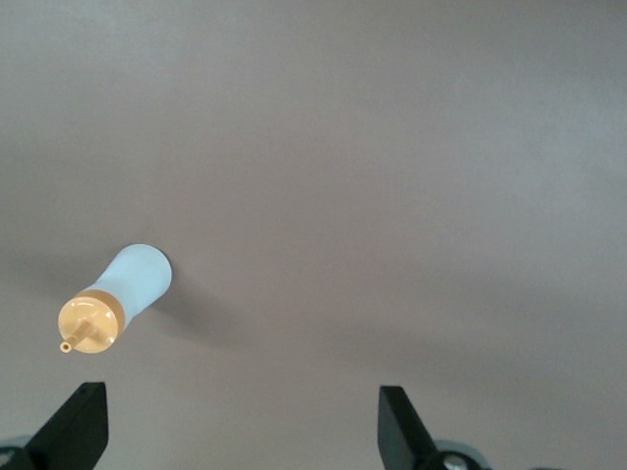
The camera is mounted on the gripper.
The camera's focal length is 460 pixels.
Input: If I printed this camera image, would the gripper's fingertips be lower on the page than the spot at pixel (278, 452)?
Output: No.
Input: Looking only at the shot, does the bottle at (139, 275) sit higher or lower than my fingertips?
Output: Higher.
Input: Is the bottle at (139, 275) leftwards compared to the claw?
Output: Yes.
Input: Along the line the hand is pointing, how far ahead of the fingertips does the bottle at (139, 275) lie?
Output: 30.6 cm.
